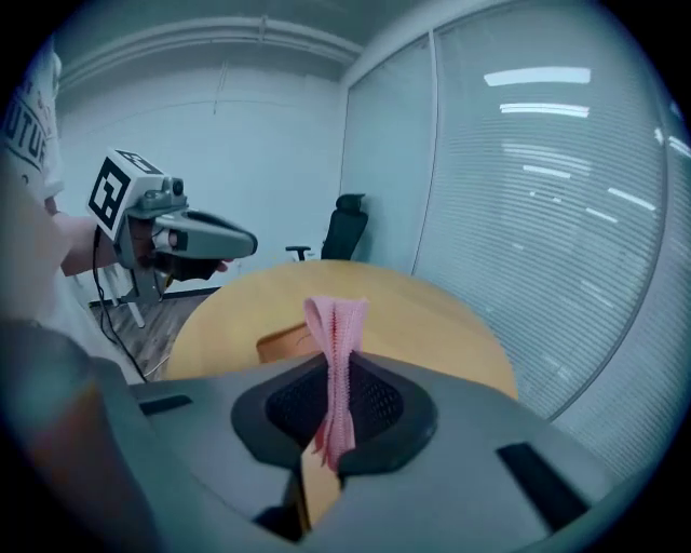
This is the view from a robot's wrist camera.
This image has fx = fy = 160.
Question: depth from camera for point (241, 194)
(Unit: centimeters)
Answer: 147.6 centimeters.

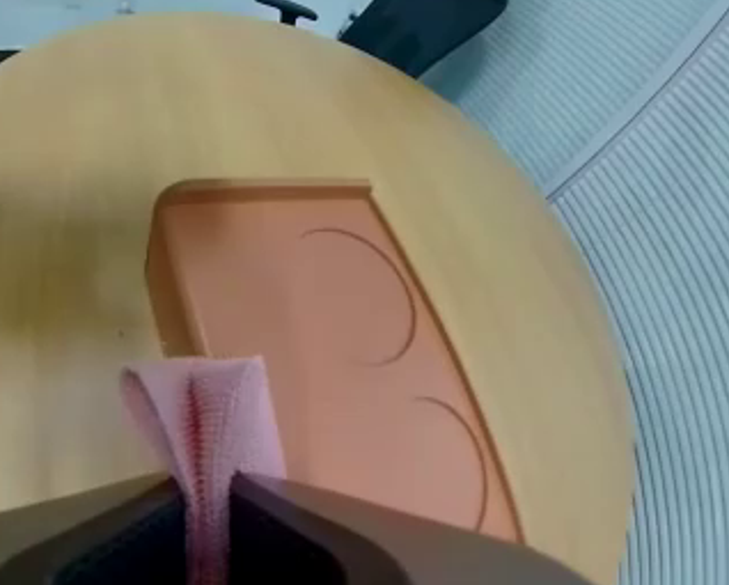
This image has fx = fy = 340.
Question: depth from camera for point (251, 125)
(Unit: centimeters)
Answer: 34.6 centimeters.

